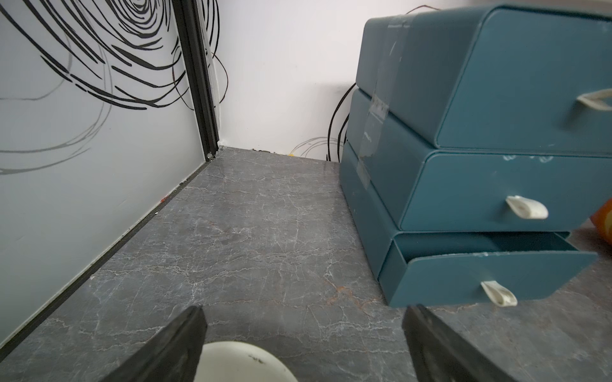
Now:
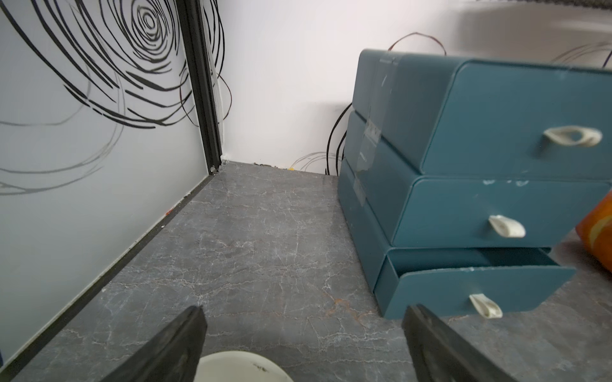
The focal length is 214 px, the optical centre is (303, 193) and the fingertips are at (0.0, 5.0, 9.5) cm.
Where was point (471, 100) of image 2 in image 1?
[498, 57]
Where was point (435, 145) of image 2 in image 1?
[453, 113]
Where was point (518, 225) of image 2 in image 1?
[540, 206]
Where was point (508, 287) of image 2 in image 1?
[523, 273]
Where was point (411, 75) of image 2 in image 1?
[426, 35]
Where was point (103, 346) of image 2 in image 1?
[90, 336]
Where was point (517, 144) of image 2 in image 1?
[545, 112]
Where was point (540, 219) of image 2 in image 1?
[564, 199]
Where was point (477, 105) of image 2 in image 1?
[503, 63]
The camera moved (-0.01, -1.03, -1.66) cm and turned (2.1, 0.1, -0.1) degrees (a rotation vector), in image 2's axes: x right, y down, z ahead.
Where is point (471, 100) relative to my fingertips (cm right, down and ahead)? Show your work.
In image 1: (498, 57)
Lens distortion: small
Corrected for the turn = (498, 57) rotated by (-2.1, -0.1, 0.1) degrees = (493, 68)
Parallax in y = 68 - 100 = -32 px
Pixels from centre = 68 - 193 = -125 px
Depth = (focal length * move down - pixels from centre * move ahead) / parallax = (214 * (-1.03) - (-125) * (-1.66)) / (-32) = (-220.42 - 207.5) / (-32) = -427.92 / (-32) = 13.4 cm
Right of the camera ≈ 10.5 cm
Down from the camera ≈ -5.5 cm
From the fingertips = (right, down, depth) - fingertips = (10.5, -5.5, 13.4) - (0.0, 5.0, 9.5) = (10.5, -10.5, 3.9) cm
Between the fingers? no
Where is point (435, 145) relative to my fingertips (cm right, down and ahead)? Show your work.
In image 1: (453, 113)
Lens distortion: small
Corrected for the turn = (453, 113) rotated by (-2.1, -0.1, 0.1) degrees = (451, 122)
Parallax in y = 122 - 145 = -23 px
Pixels from centre = 122 - 193 = -71 px
Depth = (focal length * move down - pixels from centre * move ahead) / parallax = (214 * (-1.03) - (-71) * (-1.66)) / (-23) = (-220.42 - 117.86) / (-23) = -338.28 / (-23) = 14.7 cm
Right of the camera ≈ 9.1 cm
Down from the camera ≈ -3.1 cm
From the fingertips = (right, down, depth) - fingertips = (9.1, -3.1, 14.7) - (0.0, 5.0, 9.5) = (9.1, -8.1, 5.2) cm
Between the fingers? no
